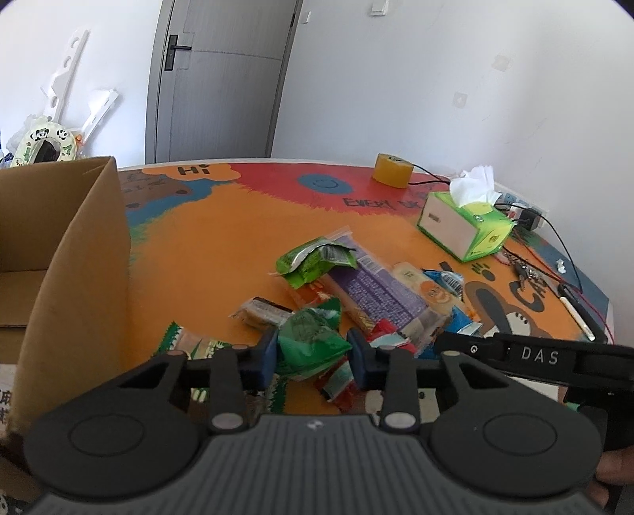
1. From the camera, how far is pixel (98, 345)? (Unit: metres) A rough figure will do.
It's about 0.11 m away.
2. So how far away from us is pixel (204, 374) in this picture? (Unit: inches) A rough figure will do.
The camera is 4 in from pixel (204, 374).
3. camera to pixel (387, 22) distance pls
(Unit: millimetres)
Somewhere near 897 mm.
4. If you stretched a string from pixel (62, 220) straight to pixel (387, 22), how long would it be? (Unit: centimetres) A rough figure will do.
I'd say 132 cm.
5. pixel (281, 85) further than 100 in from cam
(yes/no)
No.
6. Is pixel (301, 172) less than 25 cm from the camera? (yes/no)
No.
